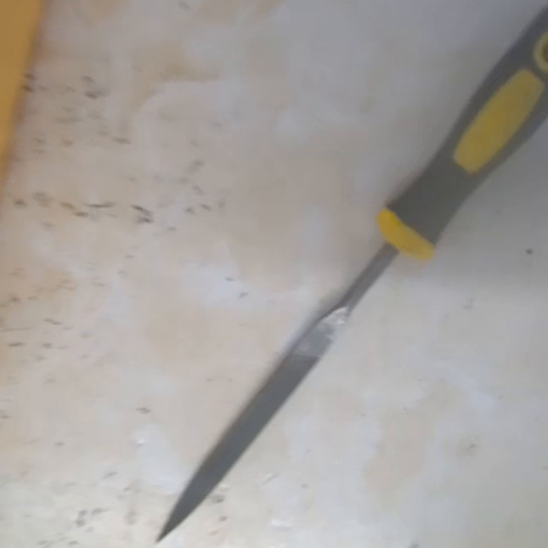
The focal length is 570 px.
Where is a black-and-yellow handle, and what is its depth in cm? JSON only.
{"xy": [540, 67], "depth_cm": 13.4}
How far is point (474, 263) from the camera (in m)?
0.152
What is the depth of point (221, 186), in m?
0.162
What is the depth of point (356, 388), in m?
0.166
